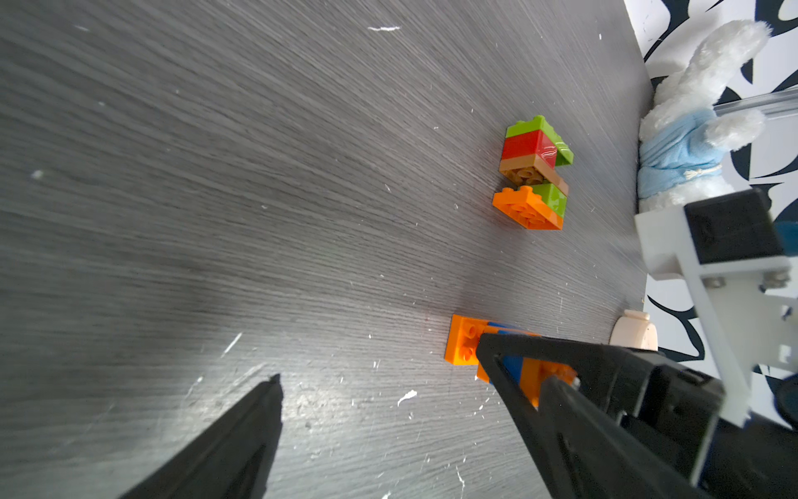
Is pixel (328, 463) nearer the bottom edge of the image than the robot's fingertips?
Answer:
yes
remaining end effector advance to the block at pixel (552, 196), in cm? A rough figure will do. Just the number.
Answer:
16
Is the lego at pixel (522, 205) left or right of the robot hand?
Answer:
right
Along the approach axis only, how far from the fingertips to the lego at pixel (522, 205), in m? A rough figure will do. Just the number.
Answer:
0.15
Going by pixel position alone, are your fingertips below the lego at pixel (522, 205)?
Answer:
yes
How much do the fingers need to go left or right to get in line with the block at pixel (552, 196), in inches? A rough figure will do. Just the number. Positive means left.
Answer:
-5
